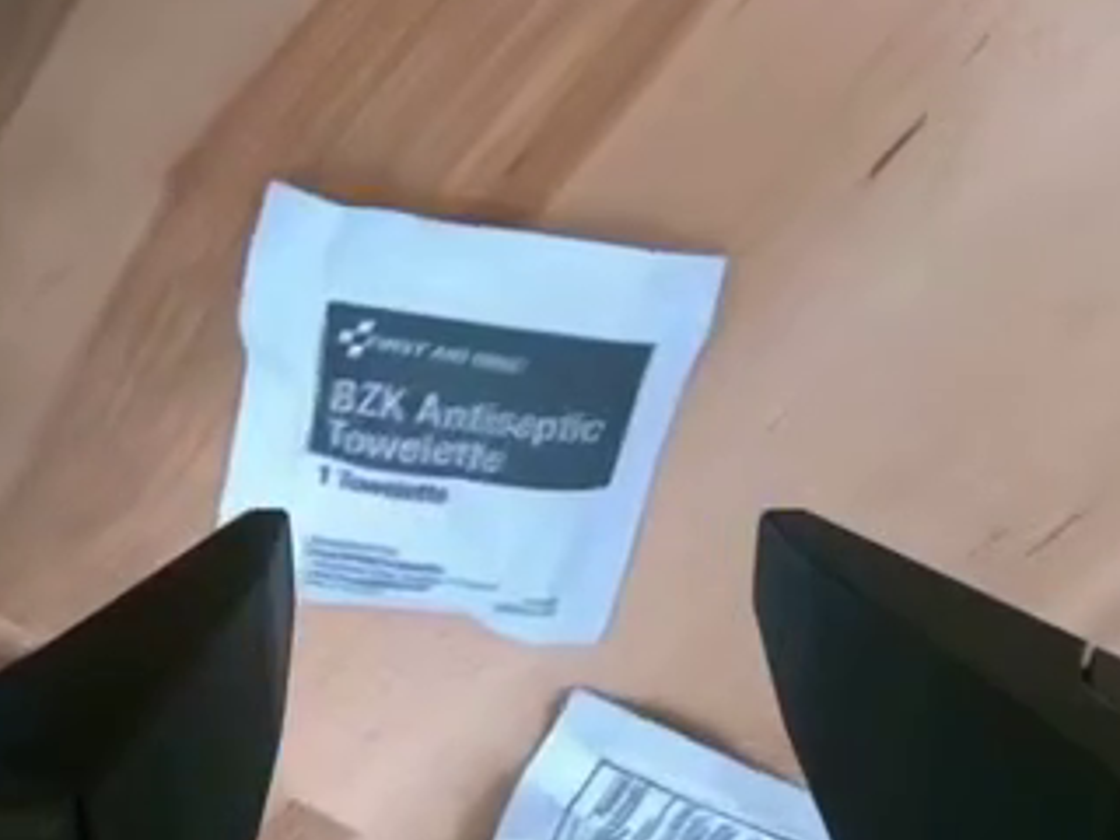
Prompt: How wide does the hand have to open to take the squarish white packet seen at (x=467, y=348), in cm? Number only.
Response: 4.9

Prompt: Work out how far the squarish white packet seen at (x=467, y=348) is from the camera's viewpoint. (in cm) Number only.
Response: 12.8

